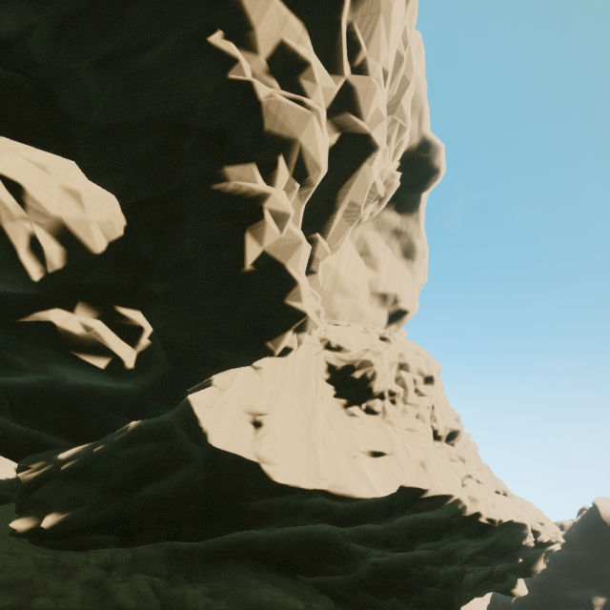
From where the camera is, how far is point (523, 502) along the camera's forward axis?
23.2 metres

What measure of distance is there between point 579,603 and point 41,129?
72.7 meters

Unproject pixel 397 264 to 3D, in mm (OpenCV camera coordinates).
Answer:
(8469, -3692, 27797)

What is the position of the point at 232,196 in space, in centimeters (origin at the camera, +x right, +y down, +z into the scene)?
(-266, -394, 1111)

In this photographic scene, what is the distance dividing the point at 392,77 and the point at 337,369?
16.8 m

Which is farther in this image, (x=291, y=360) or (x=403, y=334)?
(x=403, y=334)

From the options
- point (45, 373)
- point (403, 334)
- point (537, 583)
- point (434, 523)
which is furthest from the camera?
point (537, 583)

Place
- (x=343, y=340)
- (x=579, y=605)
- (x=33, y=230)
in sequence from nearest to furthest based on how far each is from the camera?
(x=33, y=230) → (x=343, y=340) → (x=579, y=605)

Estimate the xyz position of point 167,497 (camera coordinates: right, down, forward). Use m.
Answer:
(-3.13, 4.36, 6.92)

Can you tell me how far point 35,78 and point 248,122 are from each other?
24.2 ft

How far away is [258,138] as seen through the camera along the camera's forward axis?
1146 centimetres

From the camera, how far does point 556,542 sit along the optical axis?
20641mm

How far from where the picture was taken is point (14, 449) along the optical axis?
12406mm

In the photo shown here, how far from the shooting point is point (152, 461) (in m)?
7.98

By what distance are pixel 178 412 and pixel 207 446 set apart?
1909 millimetres

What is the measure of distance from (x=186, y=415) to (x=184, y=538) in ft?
9.29

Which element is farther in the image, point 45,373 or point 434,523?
point 434,523

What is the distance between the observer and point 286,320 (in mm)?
12648

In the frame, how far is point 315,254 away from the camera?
58.1ft

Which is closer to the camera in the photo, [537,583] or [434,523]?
[434,523]

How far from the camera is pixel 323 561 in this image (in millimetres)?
14578

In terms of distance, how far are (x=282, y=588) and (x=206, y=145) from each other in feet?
58.9

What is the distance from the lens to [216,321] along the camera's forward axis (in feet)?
39.9
